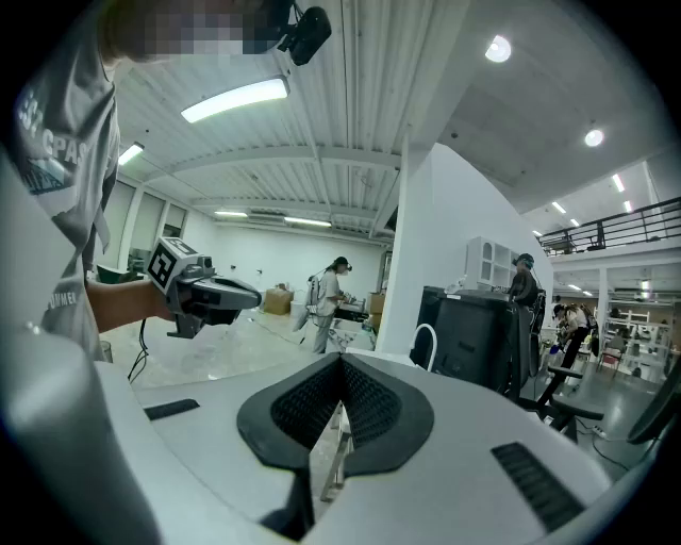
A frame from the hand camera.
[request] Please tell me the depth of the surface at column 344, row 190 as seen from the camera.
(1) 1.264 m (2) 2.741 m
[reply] (2)
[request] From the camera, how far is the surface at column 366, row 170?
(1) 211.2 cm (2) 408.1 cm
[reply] (1)
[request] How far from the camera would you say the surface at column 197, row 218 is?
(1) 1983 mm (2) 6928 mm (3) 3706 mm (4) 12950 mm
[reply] (3)
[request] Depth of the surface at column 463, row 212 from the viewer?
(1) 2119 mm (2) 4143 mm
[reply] (1)
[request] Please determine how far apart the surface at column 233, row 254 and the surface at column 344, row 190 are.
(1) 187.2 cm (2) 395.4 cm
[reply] (2)
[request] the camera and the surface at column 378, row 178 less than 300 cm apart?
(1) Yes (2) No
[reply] (1)
